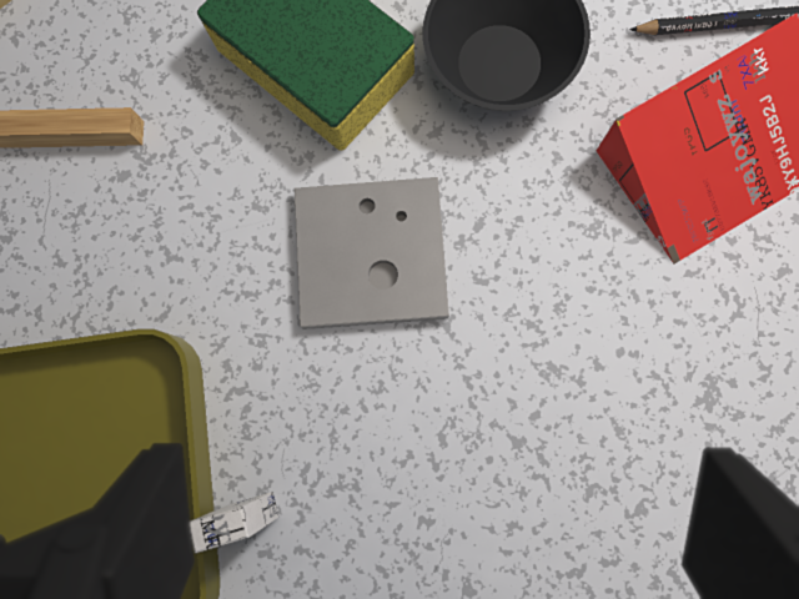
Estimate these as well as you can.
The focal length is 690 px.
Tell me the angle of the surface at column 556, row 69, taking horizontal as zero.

59°

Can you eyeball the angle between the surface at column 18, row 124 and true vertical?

90°

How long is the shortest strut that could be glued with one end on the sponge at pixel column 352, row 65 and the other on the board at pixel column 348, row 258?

21 millimetres

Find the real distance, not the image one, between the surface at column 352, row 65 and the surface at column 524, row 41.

101 millimetres

